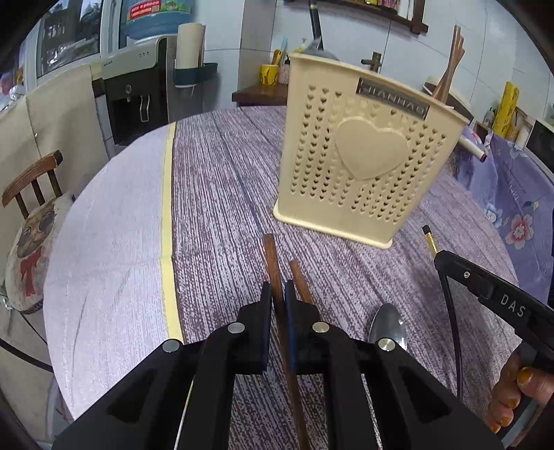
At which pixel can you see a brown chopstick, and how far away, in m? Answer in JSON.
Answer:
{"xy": [272, 256], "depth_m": 0.178}

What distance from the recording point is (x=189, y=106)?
669mm

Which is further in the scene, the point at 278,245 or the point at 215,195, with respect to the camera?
the point at 215,195

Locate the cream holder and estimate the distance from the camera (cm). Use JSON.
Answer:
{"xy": [364, 163], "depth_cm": 14.7}

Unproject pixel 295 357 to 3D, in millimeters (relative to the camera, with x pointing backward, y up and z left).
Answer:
(-65, -44, -6)

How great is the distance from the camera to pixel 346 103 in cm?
11.8

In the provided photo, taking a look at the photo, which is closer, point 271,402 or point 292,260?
point 271,402

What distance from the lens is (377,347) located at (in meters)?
0.06

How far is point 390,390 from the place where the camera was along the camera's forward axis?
4.4 cm

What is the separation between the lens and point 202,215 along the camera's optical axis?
20.7cm

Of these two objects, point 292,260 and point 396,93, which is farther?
point 292,260

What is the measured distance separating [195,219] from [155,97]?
2.006 feet

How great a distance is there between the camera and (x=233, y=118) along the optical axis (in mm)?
417

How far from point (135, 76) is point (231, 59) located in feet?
1.21

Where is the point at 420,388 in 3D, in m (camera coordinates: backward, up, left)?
(-0.041, -0.049, -0.045)

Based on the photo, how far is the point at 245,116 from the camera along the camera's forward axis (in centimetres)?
42.9

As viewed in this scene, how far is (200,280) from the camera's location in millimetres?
161

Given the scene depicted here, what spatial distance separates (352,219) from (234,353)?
16.3cm
